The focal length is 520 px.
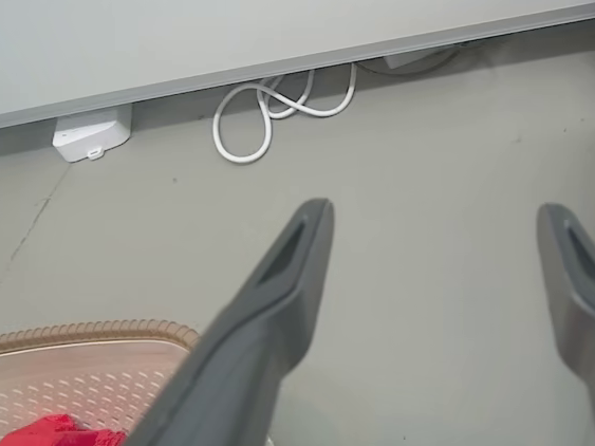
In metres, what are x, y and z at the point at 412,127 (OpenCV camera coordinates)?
(0.136, -0.116, 0.610)

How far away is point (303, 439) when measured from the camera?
43.9cm

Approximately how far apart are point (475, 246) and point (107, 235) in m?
0.432

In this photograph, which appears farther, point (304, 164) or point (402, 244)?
point (304, 164)

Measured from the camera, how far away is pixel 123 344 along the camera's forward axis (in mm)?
370

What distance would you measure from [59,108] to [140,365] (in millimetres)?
489

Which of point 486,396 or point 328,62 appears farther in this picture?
point 328,62

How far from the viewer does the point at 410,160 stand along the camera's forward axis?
1.900 feet

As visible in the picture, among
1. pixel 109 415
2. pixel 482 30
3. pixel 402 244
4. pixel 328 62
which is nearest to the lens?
pixel 109 415

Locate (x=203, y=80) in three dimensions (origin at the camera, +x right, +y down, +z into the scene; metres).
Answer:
(-0.114, -0.179, 0.690)

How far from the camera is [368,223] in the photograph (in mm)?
546

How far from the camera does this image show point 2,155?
0.872m

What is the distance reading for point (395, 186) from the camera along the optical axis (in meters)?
0.563

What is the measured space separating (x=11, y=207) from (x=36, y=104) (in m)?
0.139

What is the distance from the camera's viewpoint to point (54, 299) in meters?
0.644

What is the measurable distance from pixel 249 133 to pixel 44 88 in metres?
0.258

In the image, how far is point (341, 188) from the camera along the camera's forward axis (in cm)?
59.0

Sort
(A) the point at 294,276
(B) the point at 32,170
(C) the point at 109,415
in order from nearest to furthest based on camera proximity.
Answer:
1. (A) the point at 294,276
2. (C) the point at 109,415
3. (B) the point at 32,170

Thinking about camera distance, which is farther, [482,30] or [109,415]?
[482,30]

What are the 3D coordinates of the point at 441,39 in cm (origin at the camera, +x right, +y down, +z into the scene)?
(16.6, -21.9, 58.6)

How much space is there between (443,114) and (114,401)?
43.6 cm

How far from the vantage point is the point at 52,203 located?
0.756 m

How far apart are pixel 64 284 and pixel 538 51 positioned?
0.628 meters
